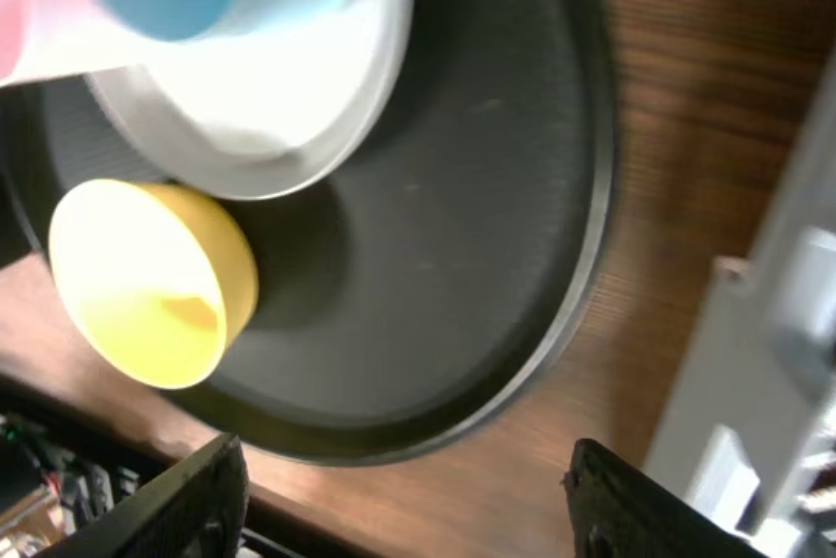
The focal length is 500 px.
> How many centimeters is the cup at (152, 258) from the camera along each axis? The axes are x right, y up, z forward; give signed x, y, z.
[-16.0, 1.2, 31.8]
